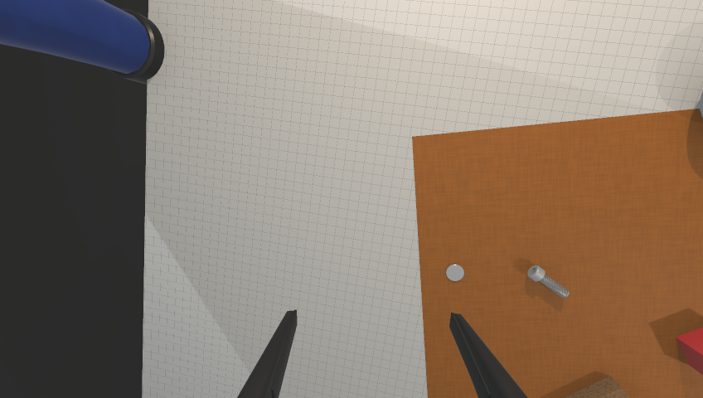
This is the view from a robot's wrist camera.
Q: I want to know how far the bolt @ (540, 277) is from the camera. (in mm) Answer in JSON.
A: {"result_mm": 379}
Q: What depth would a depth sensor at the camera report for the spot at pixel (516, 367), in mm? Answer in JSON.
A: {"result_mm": 421}
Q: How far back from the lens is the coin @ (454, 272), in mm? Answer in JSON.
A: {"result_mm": 410}
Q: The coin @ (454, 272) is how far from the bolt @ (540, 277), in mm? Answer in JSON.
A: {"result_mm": 104}
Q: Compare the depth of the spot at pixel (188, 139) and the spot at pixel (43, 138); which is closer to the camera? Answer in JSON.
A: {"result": "spot at pixel (188, 139)"}
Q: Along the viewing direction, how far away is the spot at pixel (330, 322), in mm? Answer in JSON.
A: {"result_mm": 451}
